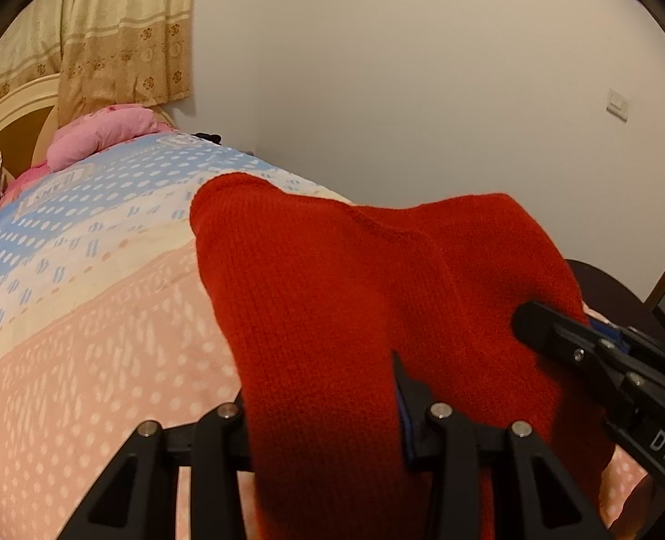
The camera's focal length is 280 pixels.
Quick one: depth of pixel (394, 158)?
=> Around 119.5 cm
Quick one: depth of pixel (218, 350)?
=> Around 18.7 cm
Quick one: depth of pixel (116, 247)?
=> Around 27.6 cm
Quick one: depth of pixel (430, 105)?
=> Around 94.8 cm
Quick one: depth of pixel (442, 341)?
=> Around 11.0 cm
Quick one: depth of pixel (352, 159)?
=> Around 136.2 cm
